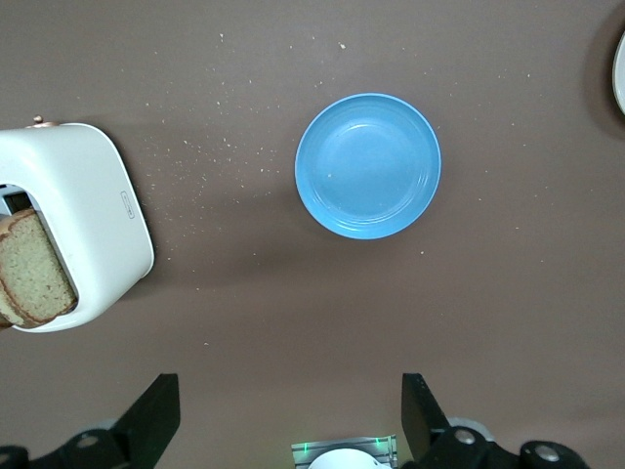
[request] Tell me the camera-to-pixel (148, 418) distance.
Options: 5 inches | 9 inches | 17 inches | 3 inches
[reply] 5 inches
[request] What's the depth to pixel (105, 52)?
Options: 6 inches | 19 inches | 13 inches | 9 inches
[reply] 19 inches
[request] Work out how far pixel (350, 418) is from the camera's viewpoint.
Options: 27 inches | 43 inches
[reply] 27 inches
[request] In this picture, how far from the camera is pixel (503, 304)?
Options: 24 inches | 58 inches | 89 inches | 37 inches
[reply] 24 inches
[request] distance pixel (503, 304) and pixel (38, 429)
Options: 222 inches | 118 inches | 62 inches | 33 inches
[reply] 33 inches
